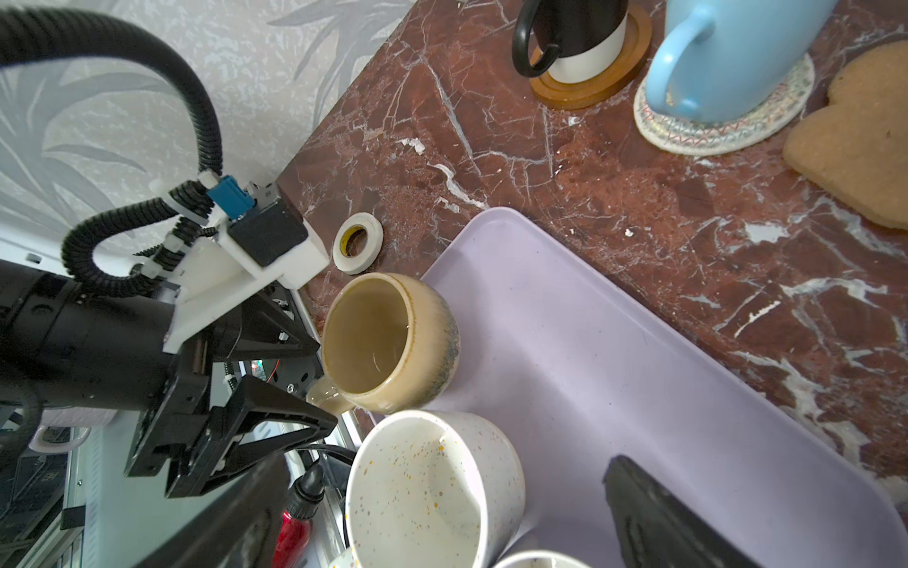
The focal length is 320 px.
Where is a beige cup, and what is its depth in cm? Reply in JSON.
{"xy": [367, 322], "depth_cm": 27.4}
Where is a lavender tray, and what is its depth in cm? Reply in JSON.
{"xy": [594, 385], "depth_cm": 23.1}
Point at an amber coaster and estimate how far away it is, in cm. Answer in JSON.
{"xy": [563, 95], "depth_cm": 30.7}
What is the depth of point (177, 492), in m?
0.168
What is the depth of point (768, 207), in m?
0.216
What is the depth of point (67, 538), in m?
0.490
